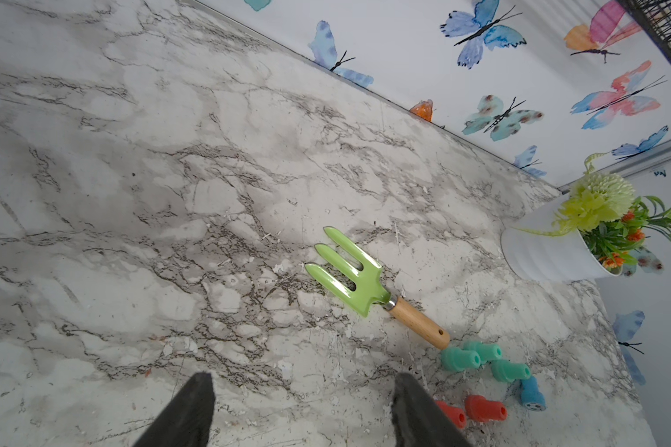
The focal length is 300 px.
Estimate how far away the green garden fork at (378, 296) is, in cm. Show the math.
Real size ≈ 19.1 cm
Opposite edges: (315, 245), (442, 349)
Apparent size = sqrt((442 - 315)^2 + (349 - 245)^2) = 164 px
Depth = focal length * real size / apparent size = 300 * 19.1 / 164 = 34.9 cm
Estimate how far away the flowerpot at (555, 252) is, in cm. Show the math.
Real size ≈ 11.0 cm
Opposite edges: (517, 274), (582, 238)
Apparent size = sqrt((582 - 517)^2 + (274 - 238)^2) = 74 px
Depth = focal length * real size / apparent size = 300 * 11.0 / 74 = 44.6 cm
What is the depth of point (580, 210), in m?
0.37
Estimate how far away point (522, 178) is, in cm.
66.2
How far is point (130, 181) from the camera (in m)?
0.27
